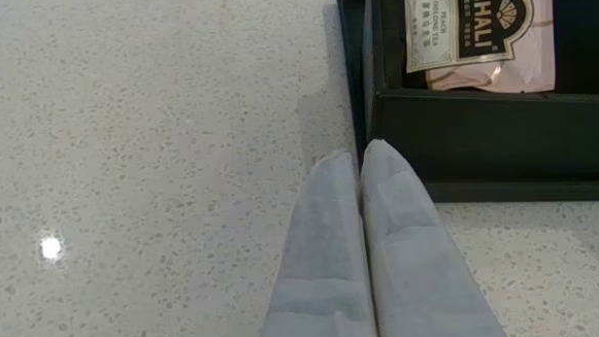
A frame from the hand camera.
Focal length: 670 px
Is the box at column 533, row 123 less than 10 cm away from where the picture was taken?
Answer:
No
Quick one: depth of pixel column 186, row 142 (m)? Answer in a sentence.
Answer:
Measured from the camera, pixel column 186, row 142 is 0.414 m away.
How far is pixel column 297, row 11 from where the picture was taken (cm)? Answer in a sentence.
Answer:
The camera is separated from pixel column 297, row 11 by 53.8 cm.
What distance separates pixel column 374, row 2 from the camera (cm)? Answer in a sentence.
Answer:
In this image, the depth of pixel column 374, row 2 is roughly 38.5 cm.
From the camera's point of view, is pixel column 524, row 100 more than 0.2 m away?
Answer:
Yes
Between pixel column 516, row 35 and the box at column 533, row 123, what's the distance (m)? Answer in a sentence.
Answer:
As the crow flies, pixel column 516, row 35 to the box at column 533, row 123 is 0.047 m.
